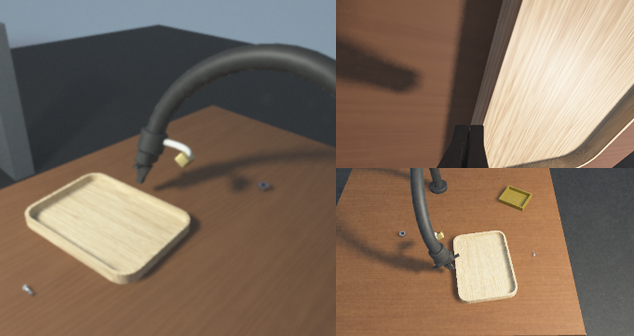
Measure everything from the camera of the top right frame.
Q1. Between the spot at pixel <452, 24> and the spot at pixel <575, 72>, which is at greater depth?
A1. The spot at pixel <575, 72> lies farther out.

Q2. Between the spot at pixel <629, 167> and the tray at pixel <556, 82>, which is at greater depth?
A2. The spot at pixel <629, 167> lies farther out.

Q3. Between the spot at pixel <355, 113> and the spot at pixel <430, 154>, which is at greater depth?
A3. The spot at pixel <430, 154> lies farther out.

Q4. The spot at pixel <467, 0>: less than 6 centimeters from camera?
A4. No.

Q5. How far do you reckon the tray at pixel <556, 82> is from the spot at pixel <629, 167>? Roughly is fine.
A5. It comes to 138 centimeters.

